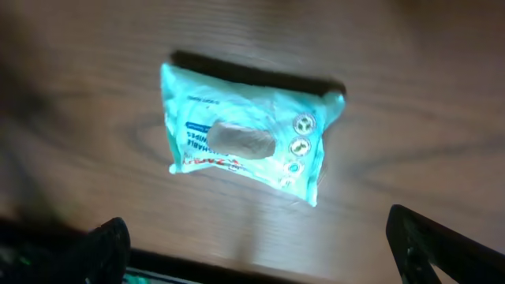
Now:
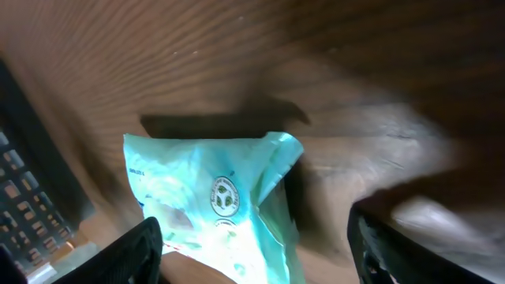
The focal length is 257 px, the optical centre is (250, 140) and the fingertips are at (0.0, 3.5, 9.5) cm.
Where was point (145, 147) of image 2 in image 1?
[211, 82]
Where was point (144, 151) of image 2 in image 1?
[212, 84]
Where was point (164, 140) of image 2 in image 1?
[221, 79]
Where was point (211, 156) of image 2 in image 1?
[293, 99]
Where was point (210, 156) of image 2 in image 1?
[291, 99]
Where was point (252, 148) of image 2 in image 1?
[323, 99]
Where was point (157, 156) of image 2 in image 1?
[234, 92]
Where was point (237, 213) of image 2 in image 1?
[313, 134]
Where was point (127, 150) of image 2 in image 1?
[182, 80]
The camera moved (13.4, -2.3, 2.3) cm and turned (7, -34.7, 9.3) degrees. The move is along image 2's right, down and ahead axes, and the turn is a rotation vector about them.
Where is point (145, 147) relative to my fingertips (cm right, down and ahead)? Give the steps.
In image 1: (211, 82)
Lens distortion: small
Corrected for the turn = (211, 82) rotated by (-7, 34.7, -9.3) degrees = (367, 105)
Disparity in x = 367 − 145 = 222 px
Pixels from centre = 367 − 250 = 117 px
Depth = (focal length × move right − pixels from centre × move ahead) ÷ disparity = (257 × 13.4 − 117 × 2.3) ÷ 222 = (3443.8 − 269.1) ÷ 222 = 3174.7 ÷ 222 = 14.3 cm
Right of the camera = (x − centre x) × depth ÷ focal length = (145 − 250) × 14.3 ÷ 257 = -5.8 cm
Down from the camera = (y − centre y) × depth ÷ focal length = (147 − 140) × 14.3 ÷ 257 = 0.4 cm
Offset = (right, down, depth) − fingertips = (-5.8, 0.4, 14.3) − (0.0, 3.5, 9.5) = (-5.8, -3.1, 4.8) cm
Between the fingers? no
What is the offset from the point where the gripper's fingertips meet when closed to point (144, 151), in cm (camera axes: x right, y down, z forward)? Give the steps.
In image 1: (212, 84)
Lens distortion: small
Corrected for the turn = (212, 84) rotated by (-7, 34.7, -9.3) degrees = (368, 107)
Disparity in x = 368 − 144 = 224 px
Pixels from centre = 368 − 250 = 118 px
Depth = (focal length × move right − pixels from centre × move ahead) ÷ disparity = (257 × 13.4 − 118 × 2.3) ÷ 224 = (3443.8 − 271.4) ÷ 224 = 3172.4 ÷ 224 = 14.2 cm
Right of the camera = (x − centre x) × depth ÷ focal length = (144 − 250) × 14.2 ÷ 257 = -5.9 cm
Down from the camera = (y − centre y) × depth ÷ focal length = (151 − 140) × 14.2 ÷ 257 = 0.6 cm
Offset = (right, down, depth) − fingertips = (-5.9, 0.6, 14.2) − (0.0, 3.5, 9.5) = (-5.9, -2.9, 4.7) cm
Between the fingers? no
